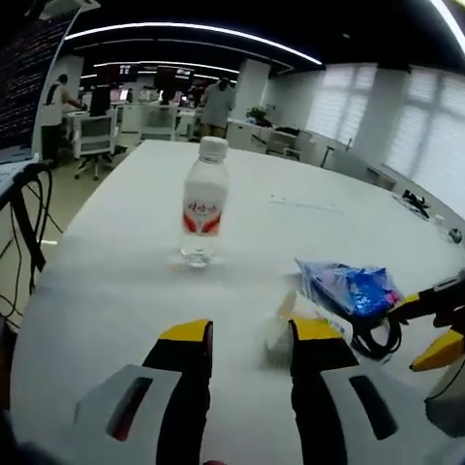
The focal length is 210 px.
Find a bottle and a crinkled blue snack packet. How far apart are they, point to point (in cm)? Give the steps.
Bottle: at (206, 188), depth ≈ 22.9 cm
Crinkled blue snack packet: at (361, 293), depth ≈ 27.3 cm
Offset across the image ≈ 26.2 cm
Depth offset = 27.3 - 22.9 = 4.4 cm
Distance = √(offset across the image² + depth offset²) = √(26.2² + 4.4²) = 26.6 cm
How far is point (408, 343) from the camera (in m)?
0.243
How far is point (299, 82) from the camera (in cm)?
417.1
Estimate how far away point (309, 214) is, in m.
0.557
